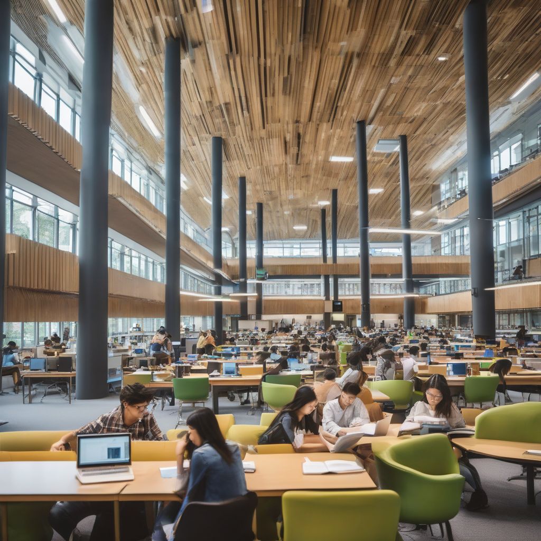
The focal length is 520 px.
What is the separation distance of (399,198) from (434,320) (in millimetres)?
12331

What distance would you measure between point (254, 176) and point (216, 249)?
710 centimetres

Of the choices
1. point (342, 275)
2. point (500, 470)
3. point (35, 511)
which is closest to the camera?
point (35, 511)

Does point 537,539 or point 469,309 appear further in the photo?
point 469,309

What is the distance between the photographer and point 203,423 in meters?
2.87

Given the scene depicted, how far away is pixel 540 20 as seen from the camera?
13.8 meters

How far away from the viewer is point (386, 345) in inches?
552

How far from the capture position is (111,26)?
34.6ft

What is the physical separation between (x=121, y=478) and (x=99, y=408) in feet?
21.9

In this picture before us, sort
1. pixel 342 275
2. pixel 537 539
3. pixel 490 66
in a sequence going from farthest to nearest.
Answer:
pixel 342 275, pixel 490 66, pixel 537 539

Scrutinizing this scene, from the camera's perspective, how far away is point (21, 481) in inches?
120

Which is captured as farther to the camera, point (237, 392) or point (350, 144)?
point (350, 144)

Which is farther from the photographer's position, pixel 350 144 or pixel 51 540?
pixel 350 144

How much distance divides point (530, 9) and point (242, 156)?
43.4ft

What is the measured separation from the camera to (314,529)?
244cm

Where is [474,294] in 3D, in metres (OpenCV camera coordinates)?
(5.18, 0.61, 13.08)

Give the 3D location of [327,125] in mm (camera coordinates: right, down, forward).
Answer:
(2282, -5775, 20547)

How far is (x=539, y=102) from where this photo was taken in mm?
19703

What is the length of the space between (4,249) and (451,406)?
596 cm

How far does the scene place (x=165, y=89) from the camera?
1491cm

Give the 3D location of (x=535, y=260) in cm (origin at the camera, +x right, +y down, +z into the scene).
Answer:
(1012, -37, 1972)

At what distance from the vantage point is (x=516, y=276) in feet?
65.5

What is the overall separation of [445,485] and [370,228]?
36.1 feet
